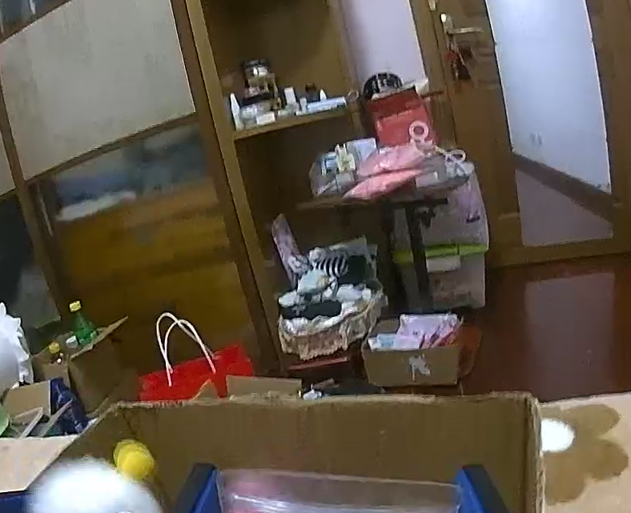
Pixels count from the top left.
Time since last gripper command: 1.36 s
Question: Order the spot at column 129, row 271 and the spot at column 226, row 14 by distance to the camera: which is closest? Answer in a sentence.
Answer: Looking at the spot at column 129, row 271 and the spot at column 226, row 14, what sits nearer the lens is the spot at column 226, row 14.

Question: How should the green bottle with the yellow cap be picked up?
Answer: Grip it gently around its body and keep it upright.

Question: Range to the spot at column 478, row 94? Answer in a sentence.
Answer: From the viewpoint of this photo, the spot at column 478, row 94 is 1.65 metres away.

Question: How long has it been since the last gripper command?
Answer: 1.36 seconds

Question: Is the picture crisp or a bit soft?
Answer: It is a bit soft and grainy, with little fine detail.

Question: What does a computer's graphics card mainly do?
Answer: It processes and produces the images shown on the screen.

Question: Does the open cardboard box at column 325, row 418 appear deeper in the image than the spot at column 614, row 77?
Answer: no

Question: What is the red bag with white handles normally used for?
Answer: It is normally used for carrying shopping or gifts.

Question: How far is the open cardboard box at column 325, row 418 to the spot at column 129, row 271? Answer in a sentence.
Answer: The straight-line distance between the open cardboard box at column 325, row 418 and the spot at column 129, row 271 is 1.40 metres.

